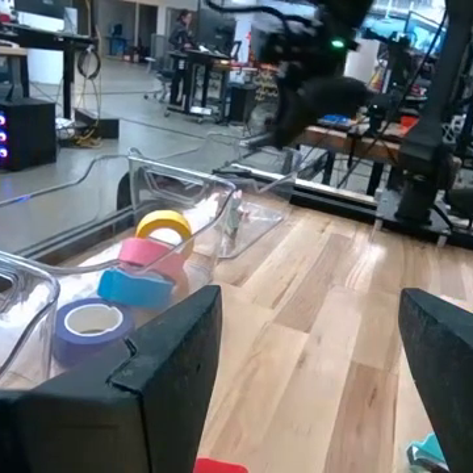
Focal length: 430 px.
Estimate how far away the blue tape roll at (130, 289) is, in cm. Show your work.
Physical size ≈ 6.2 cm
Edge pixels: (100, 283), (171, 294)
Apparent size = √((171 - 100)² + (294 - 283)²) = 72 px
Depth = focal length · physical size / apparent size = 430 · 6.2 / 72 = 37.0 cm
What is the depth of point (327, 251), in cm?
61.1
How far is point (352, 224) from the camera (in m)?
0.738
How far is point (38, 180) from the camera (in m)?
3.244
